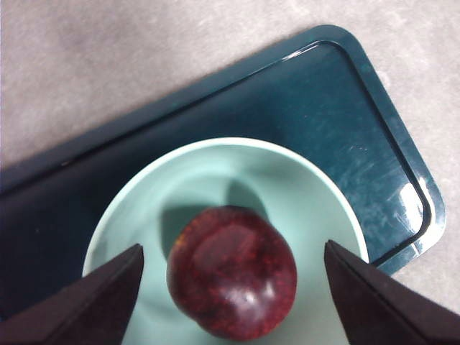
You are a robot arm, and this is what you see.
If the left half of the photo were blacked out, could you still see the part of the pale green bowl at (315,195)?
Answer:
Yes.
Would the test x < width / 2 evaluate to true for the pale green bowl at (315,195)?
Answer:
No.
